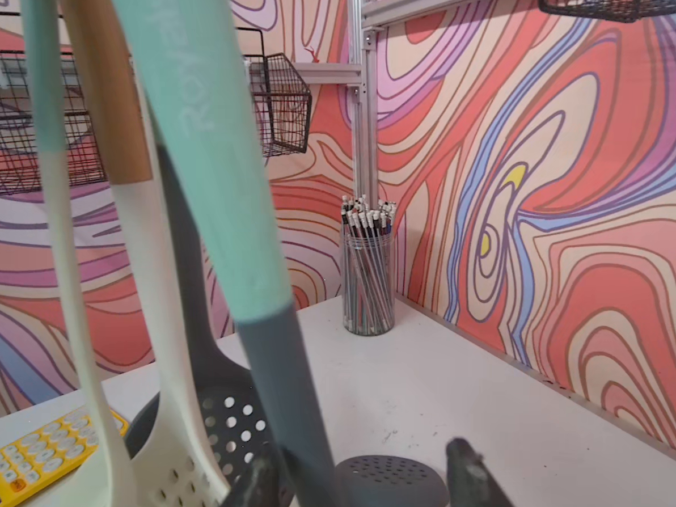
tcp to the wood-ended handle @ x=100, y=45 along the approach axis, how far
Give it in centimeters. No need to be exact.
~10 centimeters.
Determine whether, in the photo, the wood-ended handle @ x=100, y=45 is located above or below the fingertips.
Above.
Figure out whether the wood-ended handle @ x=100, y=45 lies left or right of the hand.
Left.
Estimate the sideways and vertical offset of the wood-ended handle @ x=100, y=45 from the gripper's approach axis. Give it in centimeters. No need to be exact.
Left 10 centimeters; up 9 centimeters.
